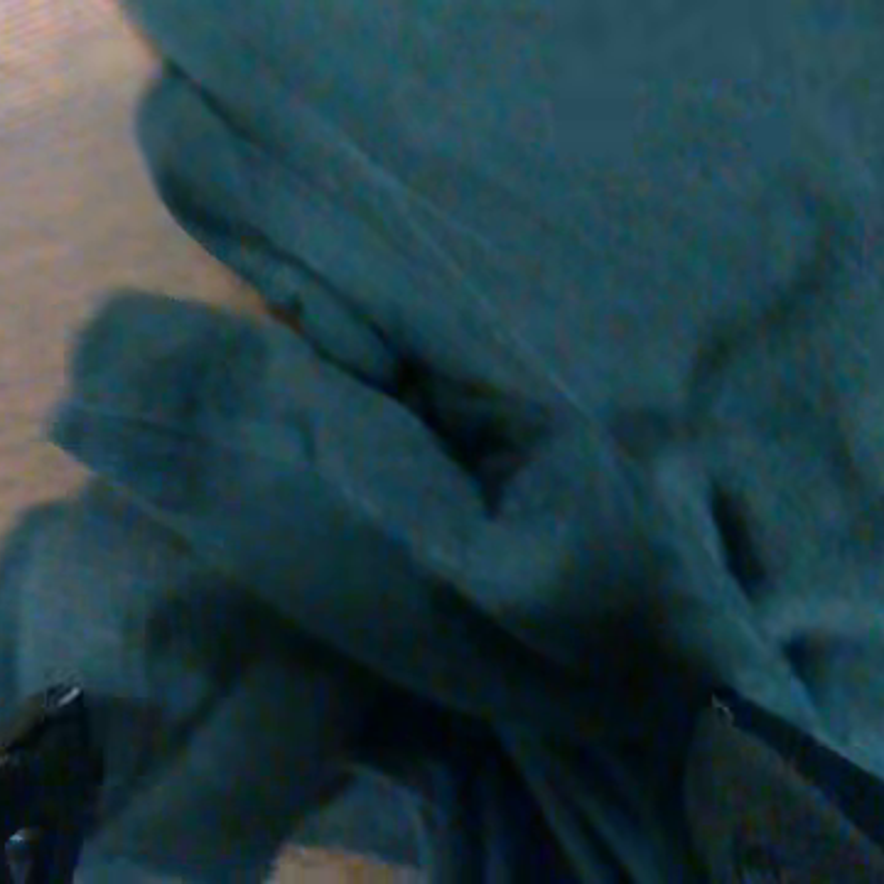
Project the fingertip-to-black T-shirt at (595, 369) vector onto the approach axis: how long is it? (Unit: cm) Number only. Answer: 4.9
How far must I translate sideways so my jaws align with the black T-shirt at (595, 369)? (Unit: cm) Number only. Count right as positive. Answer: 3.2
